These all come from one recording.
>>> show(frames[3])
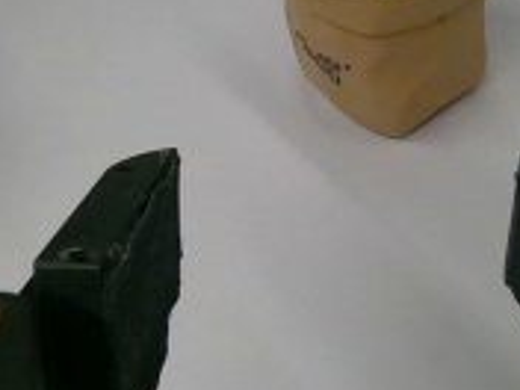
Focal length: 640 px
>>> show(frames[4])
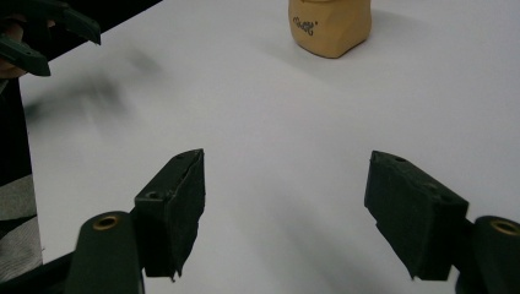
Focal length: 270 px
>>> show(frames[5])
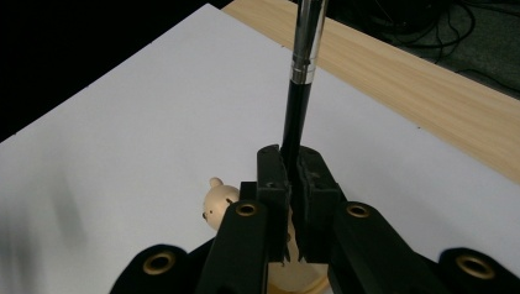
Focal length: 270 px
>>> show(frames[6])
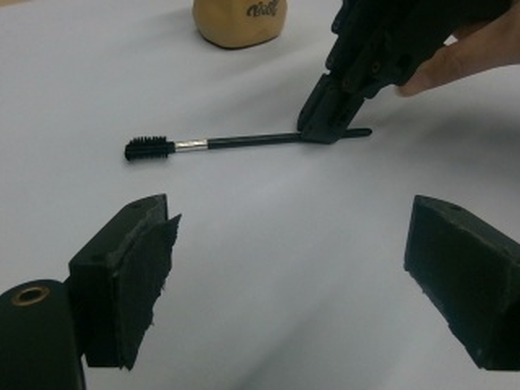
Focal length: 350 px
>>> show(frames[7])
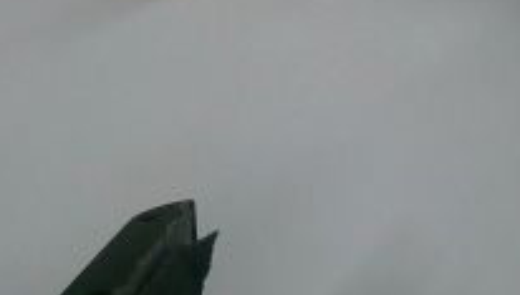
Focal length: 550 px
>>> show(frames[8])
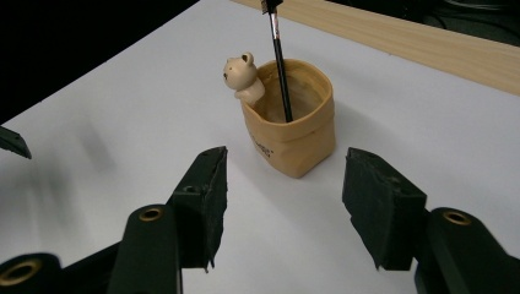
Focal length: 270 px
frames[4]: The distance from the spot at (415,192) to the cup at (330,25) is 20.8 centimeters.
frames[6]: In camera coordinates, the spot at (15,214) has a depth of 18.1 centimeters.
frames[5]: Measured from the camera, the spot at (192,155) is 30.0 centimeters away.
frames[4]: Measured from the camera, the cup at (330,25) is 24.0 centimeters away.
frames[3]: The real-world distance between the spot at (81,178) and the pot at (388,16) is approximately 15.8 centimeters.
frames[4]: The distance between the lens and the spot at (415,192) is 7.3 centimeters.
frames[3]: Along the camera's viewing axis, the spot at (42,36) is 36.0 centimeters out.
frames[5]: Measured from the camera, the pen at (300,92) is 8.1 centimeters away.
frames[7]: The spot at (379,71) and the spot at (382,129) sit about 3.7 centimeters from each other.
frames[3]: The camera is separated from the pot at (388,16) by 20.6 centimeters.
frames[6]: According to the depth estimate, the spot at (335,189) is 21.2 centimeters from the camera.
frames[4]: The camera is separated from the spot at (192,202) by 8.4 centimeters.
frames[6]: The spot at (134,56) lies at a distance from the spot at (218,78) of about 7.6 centimeters.
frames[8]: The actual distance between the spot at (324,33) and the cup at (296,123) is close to 24.1 centimeters.
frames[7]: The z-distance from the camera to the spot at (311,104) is 23.4 centimeters.
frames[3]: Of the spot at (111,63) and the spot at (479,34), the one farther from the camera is the spot at (111,63).
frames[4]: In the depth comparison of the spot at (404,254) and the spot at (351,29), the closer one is the spot at (404,254).
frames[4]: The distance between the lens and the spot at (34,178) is 28.1 centimeters.
